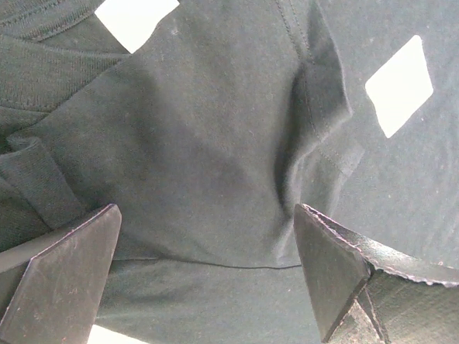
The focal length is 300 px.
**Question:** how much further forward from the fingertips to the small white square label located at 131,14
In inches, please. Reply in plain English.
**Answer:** The forward offset of the small white square label located at 131,14 from the gripper's fingertips along the gripper's pointing direction is 1.8 inches.

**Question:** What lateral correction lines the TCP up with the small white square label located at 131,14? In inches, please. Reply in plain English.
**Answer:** The lateral shift required before the jaws line up with the small white square label located at 131,14 is 1.1 inches to the left.

